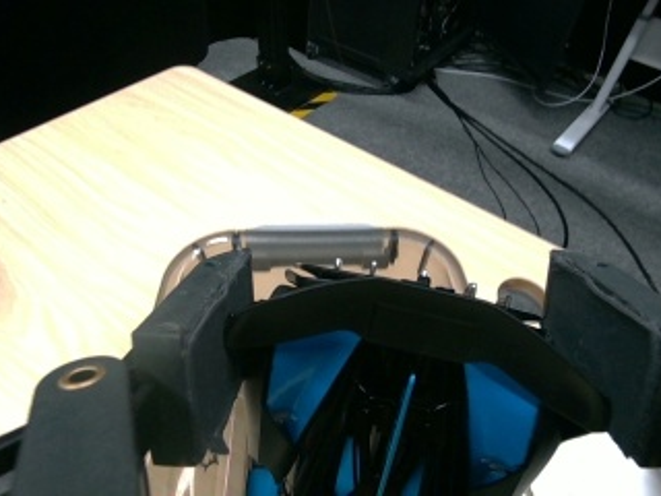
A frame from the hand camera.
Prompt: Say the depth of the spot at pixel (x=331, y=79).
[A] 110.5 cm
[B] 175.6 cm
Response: B

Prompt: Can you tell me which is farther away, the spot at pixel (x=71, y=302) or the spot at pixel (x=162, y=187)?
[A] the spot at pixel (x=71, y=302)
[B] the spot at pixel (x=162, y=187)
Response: B

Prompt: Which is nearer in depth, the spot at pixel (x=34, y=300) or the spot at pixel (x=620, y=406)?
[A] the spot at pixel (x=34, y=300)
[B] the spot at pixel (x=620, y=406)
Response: B

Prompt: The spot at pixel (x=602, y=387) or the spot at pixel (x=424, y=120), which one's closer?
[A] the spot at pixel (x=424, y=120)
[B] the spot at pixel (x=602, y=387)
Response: B

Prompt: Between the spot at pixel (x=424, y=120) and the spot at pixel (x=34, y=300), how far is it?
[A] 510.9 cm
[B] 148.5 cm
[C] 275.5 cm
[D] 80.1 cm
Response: B

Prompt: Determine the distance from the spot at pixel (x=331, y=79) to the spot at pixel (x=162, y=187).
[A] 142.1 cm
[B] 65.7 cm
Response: A

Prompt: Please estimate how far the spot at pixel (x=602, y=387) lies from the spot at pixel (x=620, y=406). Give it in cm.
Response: 0.5 cm

